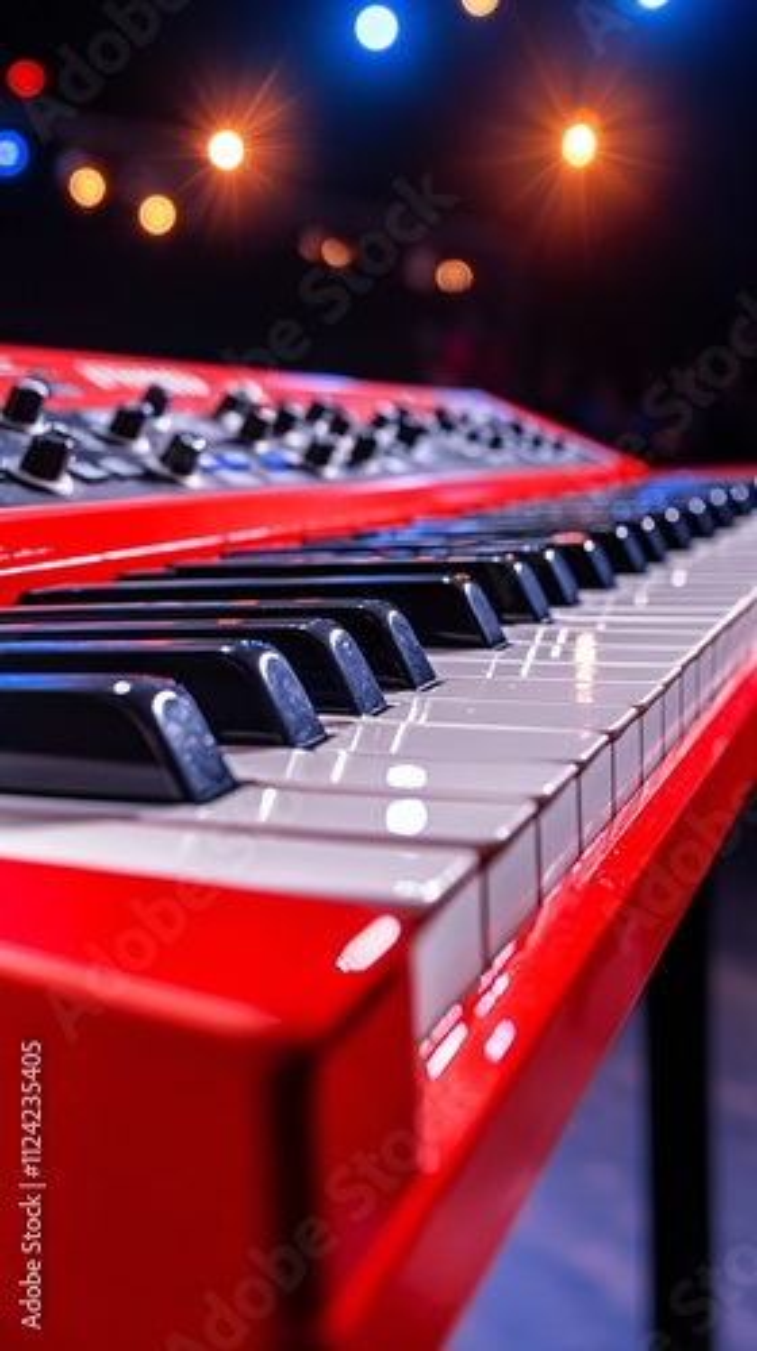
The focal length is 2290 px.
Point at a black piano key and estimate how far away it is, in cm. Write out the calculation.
Pixel: (409, 595)
Edges: (25, 595), (496, 617)
Span in pixels = √((496 - 25)² + (617 - 595)²) = 472 px
True span ≈ 9.2 cm
Depth = focal length × true span / span in pixels = 2290 × 9.2 / 472 = 44.6 cm
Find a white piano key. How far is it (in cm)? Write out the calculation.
Pixel: (396, 825)
Edges: (150, 814), (536, 863)
Span in pixels = √((536 - 150)² + (863 - 814)²) = 389 px
True span ≈ 5.1 cm
Depth = focal length × true span / span in pixels = 2290 × 5.1 / 389 = 30.0 cm
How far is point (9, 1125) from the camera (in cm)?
25.5
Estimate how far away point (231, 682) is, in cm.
33.9
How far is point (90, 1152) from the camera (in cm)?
24.9
